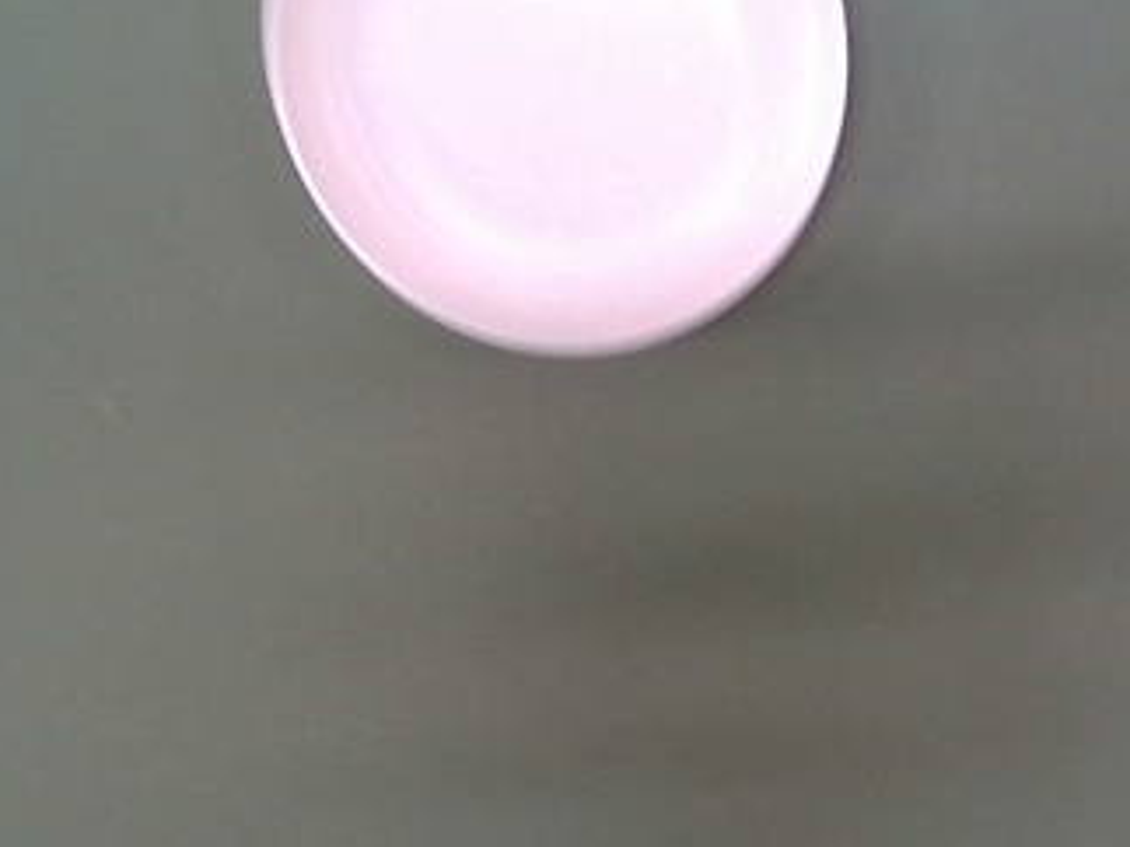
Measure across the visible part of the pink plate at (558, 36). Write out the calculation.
True span ≈ 19.5 cm
Edge pixels: (267, 40), (844, 40)
Span in the image = 844 - 267 = 577 px
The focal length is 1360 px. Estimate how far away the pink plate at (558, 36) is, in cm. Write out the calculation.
Distance = focal length * true span / span in the image = 1360 * 19.5 / 577 = 46.0 cm
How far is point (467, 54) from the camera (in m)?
0.471
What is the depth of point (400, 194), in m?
0.482
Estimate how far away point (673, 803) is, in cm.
59.2
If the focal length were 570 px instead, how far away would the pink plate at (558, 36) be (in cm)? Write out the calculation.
Distance = focal length * true span / span in the image = 570 * 19.5 / 577 = 19.3 cm
